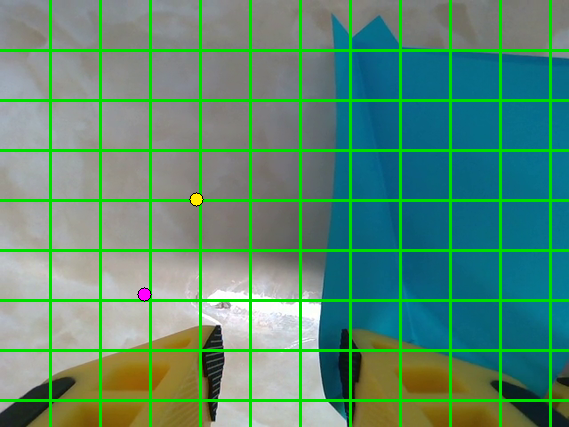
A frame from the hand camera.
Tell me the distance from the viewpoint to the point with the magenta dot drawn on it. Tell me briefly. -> Around 13.1 centimeters.
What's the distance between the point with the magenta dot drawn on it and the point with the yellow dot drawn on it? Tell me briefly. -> Best guess: 4.2 centimeters.
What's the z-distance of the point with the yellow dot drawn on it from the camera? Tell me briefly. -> Depth: 12.1 centimeters.
